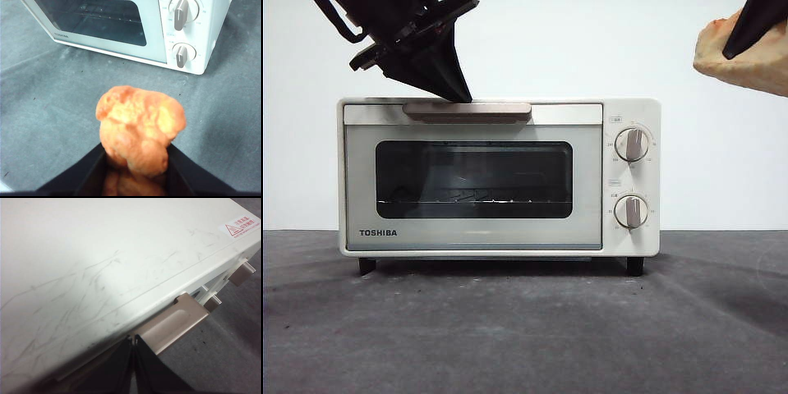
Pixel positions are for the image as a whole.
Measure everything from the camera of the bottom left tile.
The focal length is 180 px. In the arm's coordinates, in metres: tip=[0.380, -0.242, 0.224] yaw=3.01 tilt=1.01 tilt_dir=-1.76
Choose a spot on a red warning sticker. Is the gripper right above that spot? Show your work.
Red warning sticker: at (240, 226)
Where the gripper would land: (133, 333)
Error right in the picture ≈ 0.118 m
Error up in the picture ≈ 0.127 m
Picture right, in the arm's axes = (cos(yaw), sin(yaw)) = (cos(3.01), sin(3.01)) = (-0.991, 0.131)
Picture up, in the arm's axes = (-sin(yaw), cos(yaw)) = (-0.131, -0.991)
Move = error right × picture right + error up × picture up = 0.118 × (-0.991, 0.131) + 0.127 × (-0.131, -0.991) = (-0.134, -0.110) m
Target = tip + move = (0.380, -0.242) + (-0.134, -0.110) = (0.246, -0.352) m
Distance to move = √((-0.134)² + (-0.110)²) = 0.173 m
Lined up (within 0.02 m)? 0.173 ≥ 0.02, so no
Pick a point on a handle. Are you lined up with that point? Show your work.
Handle: at (175, 325)
Where the gripper would land: (133, 333)
Error right in the picture ≈ 0.033 m
Error up in the picture ≈ 0.010 m
Picture right, in the arm's axes = (cos(yaw), sin(yaw)) = (cos(3.01), sin(3.01)) = (-0.991, 0.131)
Picture up, in the arm's axes = (-sin(yaw), cos(yaw)) = (-0.131, -0.991)
Move = error right × picture right + error up × picture up = 0.033 × (-0.991, 0.131) + 0.010 × (-0.131, -0.991) = (-0.034, -0.006) m
Target = tip + move = (0.380, -0.242) + (-0.034, -0.006) = (0.346, -0.248) m
Distance to move = √((-0.034)² + (-0.006)²) = 0.035 m
Lined up (within 0.02 m)? 0.035 ≥ 0.02, so no
